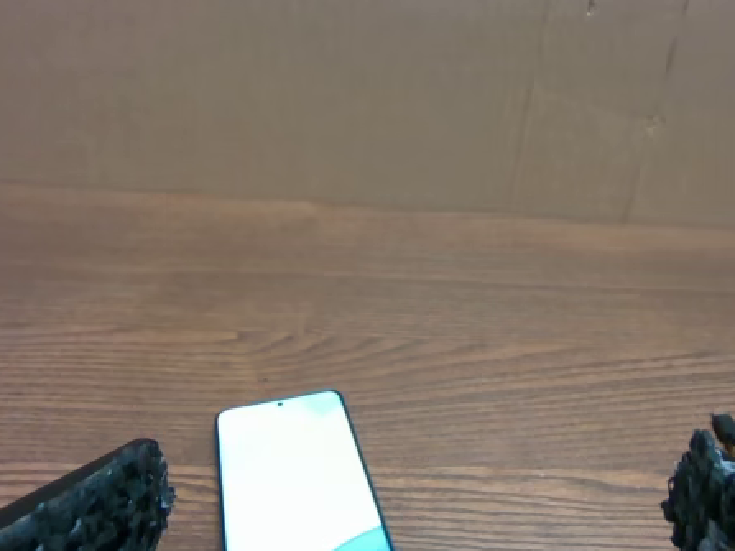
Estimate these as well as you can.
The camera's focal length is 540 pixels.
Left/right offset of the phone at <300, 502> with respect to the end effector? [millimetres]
64 to the left

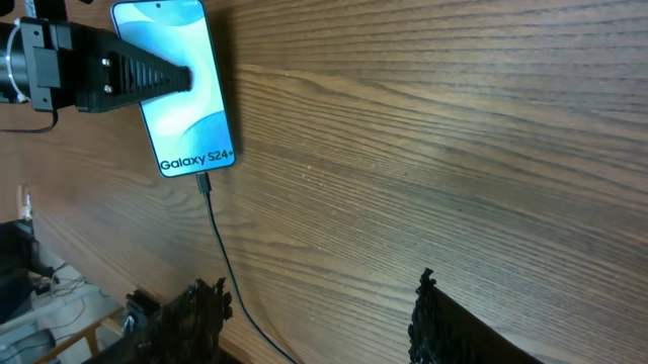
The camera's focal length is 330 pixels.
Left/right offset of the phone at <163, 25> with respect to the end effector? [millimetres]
140 to the left

